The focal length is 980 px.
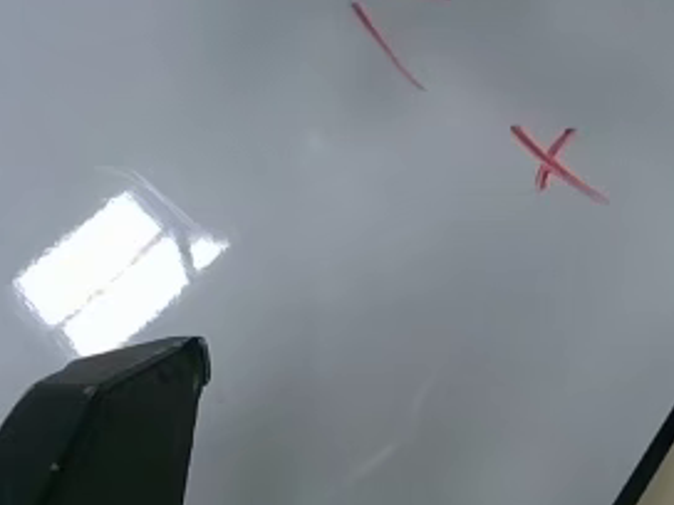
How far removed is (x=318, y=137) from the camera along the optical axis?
0.612ft

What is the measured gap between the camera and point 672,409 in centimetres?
19.3

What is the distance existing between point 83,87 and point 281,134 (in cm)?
3.5

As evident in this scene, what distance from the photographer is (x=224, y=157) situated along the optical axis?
0.583 ft

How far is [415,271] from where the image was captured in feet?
0.61

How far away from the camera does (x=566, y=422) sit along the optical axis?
0.18 m

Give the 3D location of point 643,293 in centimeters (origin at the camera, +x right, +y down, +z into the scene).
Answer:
(6.5, 0.9, 20.2)

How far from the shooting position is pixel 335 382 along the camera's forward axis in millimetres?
171

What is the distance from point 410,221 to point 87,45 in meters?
0.07

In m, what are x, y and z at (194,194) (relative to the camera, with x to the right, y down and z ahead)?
(-0.024, -0.010, 0.173)

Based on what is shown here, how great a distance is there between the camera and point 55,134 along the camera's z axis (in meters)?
0.17

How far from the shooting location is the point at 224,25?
187 millimetres

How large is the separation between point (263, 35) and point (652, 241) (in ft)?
0.30

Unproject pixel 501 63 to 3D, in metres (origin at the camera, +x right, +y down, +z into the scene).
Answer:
(0.035, -0.041, 0.208)

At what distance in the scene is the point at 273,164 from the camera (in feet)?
0.59

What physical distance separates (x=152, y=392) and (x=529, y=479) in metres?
0.11

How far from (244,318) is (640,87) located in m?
0.11
